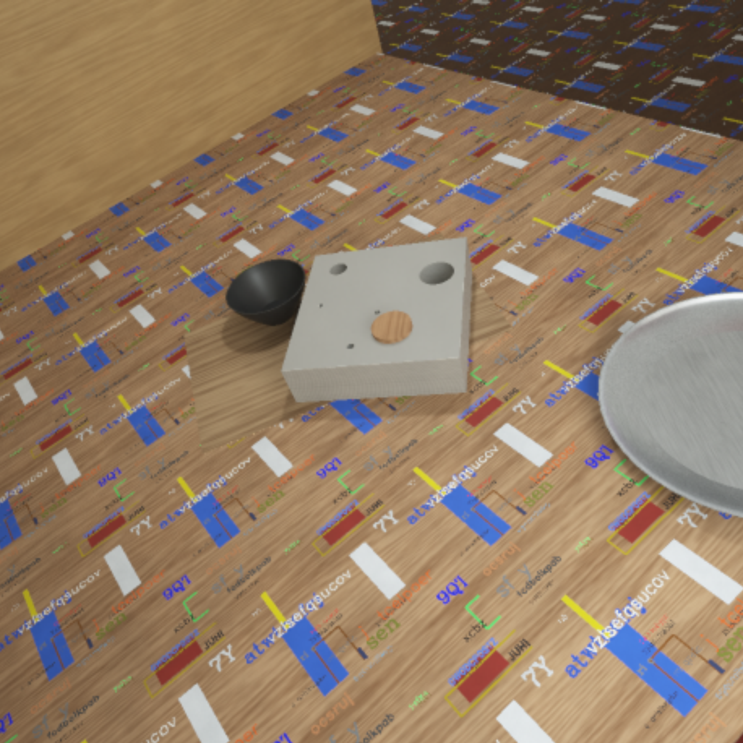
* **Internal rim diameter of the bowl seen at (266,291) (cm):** 10.2
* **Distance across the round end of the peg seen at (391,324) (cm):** 4.5
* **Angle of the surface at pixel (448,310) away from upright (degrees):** 90
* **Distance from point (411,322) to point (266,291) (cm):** 25.7
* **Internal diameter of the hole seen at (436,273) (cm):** 4.0
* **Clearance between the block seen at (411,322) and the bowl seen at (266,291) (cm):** 0.6
